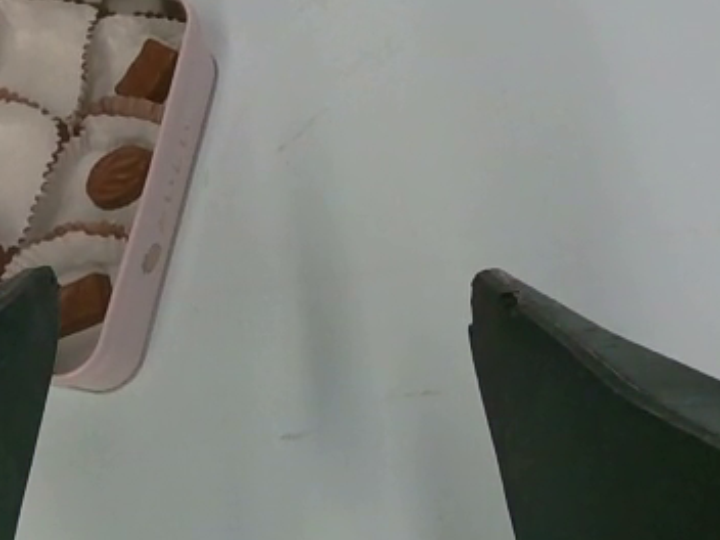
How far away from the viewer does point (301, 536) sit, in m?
Depth: 0.343 meters.
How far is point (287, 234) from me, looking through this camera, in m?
0.371 meters, roughly.
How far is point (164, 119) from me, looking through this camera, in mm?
Estimated at 329 millimeters.
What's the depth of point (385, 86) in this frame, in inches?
It's about 15.2 inches away.
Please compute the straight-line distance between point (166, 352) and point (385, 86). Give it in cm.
I get 16.3 centimeters.
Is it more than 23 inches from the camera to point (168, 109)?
no
